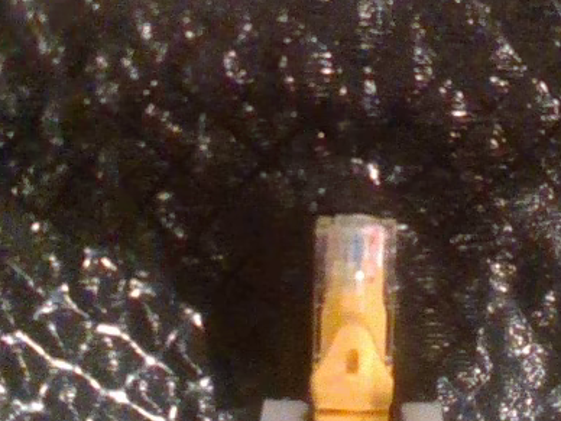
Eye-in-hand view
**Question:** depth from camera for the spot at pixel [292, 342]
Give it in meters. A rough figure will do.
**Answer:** 0.14

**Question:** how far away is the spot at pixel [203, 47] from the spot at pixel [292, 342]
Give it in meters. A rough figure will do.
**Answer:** 0.05

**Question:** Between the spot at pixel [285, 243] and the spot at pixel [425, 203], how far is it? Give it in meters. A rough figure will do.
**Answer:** 0.02

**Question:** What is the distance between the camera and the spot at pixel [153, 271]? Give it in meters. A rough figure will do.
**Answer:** 0.13

